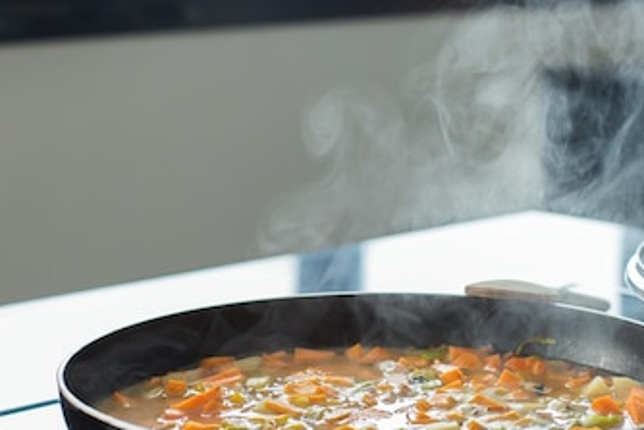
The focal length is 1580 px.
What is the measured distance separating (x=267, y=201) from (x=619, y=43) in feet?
3.74

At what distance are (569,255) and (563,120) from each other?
2.12m

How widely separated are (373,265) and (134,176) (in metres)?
1.46

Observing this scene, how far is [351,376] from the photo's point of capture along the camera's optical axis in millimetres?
1225

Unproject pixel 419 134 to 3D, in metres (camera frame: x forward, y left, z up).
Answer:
(3.85, -0.24, 0.20)

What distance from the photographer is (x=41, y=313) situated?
5.31 ft

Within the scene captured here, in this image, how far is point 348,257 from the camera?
1850mm

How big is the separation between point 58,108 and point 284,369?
1878mm

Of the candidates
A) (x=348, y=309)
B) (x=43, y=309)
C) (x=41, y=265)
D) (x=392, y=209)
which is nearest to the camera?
(x=348, y=309)

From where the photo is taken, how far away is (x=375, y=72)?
3.60m

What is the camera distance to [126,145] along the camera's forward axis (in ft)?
10.4

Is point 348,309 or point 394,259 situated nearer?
point 348,309

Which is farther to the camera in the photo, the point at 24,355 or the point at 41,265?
the point at 41,265

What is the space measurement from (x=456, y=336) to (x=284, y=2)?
222cm

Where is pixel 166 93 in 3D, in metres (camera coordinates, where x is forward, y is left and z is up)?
(3.21, 0.31, 0.24)

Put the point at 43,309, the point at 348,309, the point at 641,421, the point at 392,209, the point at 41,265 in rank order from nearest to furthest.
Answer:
1. the point at 641,421
2. the point at 348,309
3. the point at 43,309
4. the point at 41,265
5. the point at 392,209

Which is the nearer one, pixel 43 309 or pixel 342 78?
pixel 43 309

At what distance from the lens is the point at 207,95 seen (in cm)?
328

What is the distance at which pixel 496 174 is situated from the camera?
4010 millimetres

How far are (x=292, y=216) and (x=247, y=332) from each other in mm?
2379

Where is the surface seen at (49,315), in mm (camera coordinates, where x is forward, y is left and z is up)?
(1609, 273, -101)

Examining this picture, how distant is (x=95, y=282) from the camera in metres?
3.15

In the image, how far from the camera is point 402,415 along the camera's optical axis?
3.68ft
